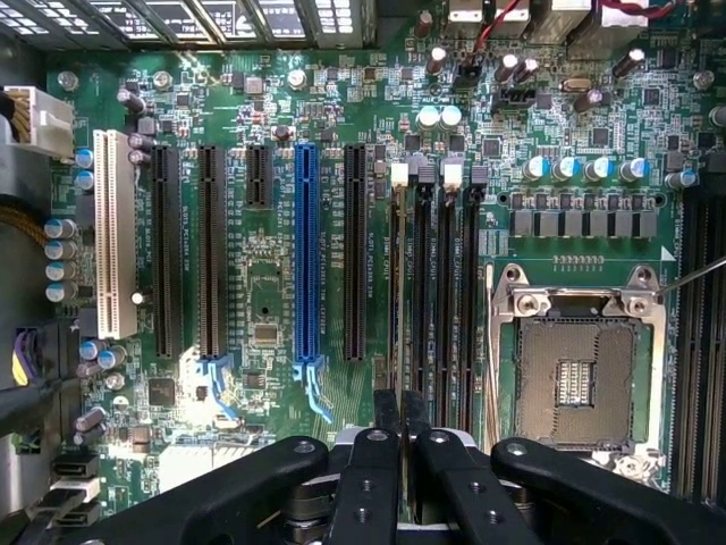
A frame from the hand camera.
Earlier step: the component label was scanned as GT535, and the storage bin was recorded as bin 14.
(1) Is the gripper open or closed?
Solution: The gripper is closed, with its fingertips brought nearly together.
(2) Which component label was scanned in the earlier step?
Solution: Label GT535
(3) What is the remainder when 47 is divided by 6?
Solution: The remainder when 47 is divided by 6 is 5.
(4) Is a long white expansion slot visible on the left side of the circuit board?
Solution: Yes, a long white expansion slot is visible on the left side of the board.
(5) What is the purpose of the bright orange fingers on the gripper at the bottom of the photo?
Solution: The gripper's fingers are black rather than bright orange, and they serve to grasp objects.
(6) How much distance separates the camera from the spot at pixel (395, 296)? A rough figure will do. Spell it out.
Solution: one hundred ninety millimetres
